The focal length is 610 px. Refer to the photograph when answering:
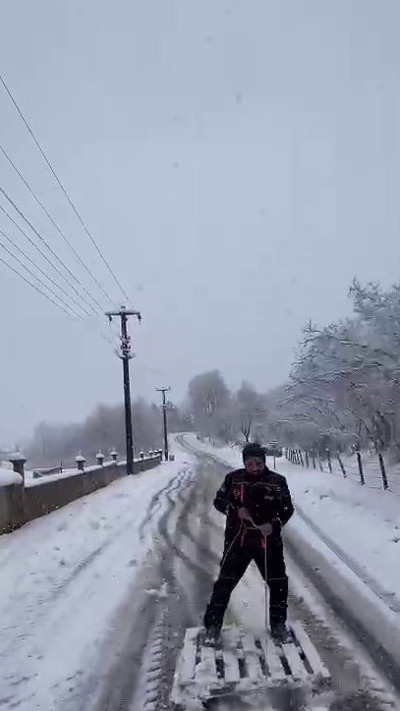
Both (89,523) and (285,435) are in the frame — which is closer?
(89,523)

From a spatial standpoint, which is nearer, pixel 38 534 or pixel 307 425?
pixel 38 534

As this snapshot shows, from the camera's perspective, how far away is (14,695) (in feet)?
13.6

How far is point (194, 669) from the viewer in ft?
14.3

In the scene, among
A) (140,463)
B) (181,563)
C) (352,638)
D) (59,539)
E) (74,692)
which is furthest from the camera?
(140,463)

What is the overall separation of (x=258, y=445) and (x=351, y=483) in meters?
17.1

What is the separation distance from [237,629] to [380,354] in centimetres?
1410

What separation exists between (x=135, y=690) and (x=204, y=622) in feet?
4.28

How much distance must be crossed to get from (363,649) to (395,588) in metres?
2.26

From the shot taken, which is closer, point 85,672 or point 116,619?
point 85,672

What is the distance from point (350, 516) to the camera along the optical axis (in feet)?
45.0

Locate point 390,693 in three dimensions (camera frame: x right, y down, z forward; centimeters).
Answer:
(130, 230, 384)

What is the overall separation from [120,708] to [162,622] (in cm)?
201

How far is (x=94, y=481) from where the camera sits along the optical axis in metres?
23.0

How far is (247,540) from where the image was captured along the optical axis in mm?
5478

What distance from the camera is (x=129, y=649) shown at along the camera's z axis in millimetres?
5067

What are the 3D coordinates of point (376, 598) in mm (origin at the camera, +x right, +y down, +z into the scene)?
(1935, 2652, 6318)

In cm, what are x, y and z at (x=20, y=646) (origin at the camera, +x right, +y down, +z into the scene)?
(-163, 263, 523)

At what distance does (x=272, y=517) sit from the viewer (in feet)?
18.0

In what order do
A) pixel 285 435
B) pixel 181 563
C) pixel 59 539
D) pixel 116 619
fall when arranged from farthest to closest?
pixel 285 435
pixel 59 539
pixel 181 563
pixel 116 619

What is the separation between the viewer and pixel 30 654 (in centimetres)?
502

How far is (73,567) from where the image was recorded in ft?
28.5

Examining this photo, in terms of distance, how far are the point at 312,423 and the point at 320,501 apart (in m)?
23.2
